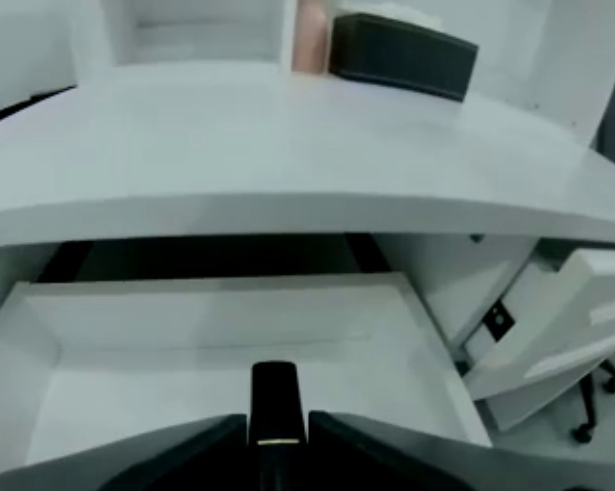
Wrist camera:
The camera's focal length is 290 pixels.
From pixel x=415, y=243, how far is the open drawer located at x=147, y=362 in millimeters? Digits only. 272
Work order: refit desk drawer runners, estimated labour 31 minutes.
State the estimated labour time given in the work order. The estimated labour time is 31 minutes.
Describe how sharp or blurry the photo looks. Somewhat soft and blurry
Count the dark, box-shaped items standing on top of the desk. There is one dark box-shaped item on top of the desk.
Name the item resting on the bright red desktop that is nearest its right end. The desktop is white, not red; a dark box
